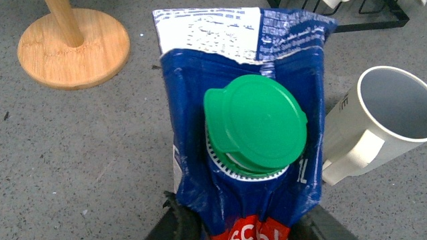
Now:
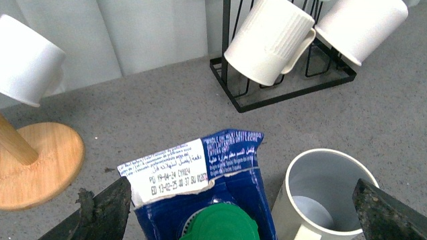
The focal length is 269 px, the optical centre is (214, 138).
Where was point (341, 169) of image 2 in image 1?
[403, 92]
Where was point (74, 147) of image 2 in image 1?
[122, 39]
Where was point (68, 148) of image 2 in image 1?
[115, 39]
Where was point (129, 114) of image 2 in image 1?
hidden
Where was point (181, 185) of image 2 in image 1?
moved
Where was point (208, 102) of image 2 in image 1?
hidden
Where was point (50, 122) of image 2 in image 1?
[94, 10]
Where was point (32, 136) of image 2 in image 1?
[76, 19]
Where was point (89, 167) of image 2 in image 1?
[135, 61]
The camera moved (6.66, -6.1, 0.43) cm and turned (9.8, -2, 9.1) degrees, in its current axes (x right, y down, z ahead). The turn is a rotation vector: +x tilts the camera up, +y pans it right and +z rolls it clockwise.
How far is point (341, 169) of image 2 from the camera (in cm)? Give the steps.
In image 1: (403, 92)
Lens distortion: small
Without the rotation = (403, 92) rotated by (-9.8, 2, -9.1) degrees = (406, 108)
Disparity in x = 406 - 341 = 65 px
Pixels from centre = 406 - 214 = 192 px
Depth = (focal length × move right - pixels from centre × move ahead) / disparity = (269 × 6.66 - 192 × 0.43) / 65 = (1791.54 - 82.56) / 65 = 1708.98 / 65 = 26.3 cm
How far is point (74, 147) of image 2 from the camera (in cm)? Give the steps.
In image 1: (122, 39)
Lens distortion: small
Without the rotation = (122, 39) rotated by (-9.8, 2, -9.1) degrees = (126, 103)
Disparity in x = 126 - 74 = 52 px
Pixels from centre = 126 - 214 = -88 px
Depth = (focal length × move right - pixels from centre × move ahead) / disparity = (269 × 6.66 - (-88) × 0.43) / 52 = (1791.54 - (-37.84)) / 52 = 1829.38 / 52 = 35.2 cm
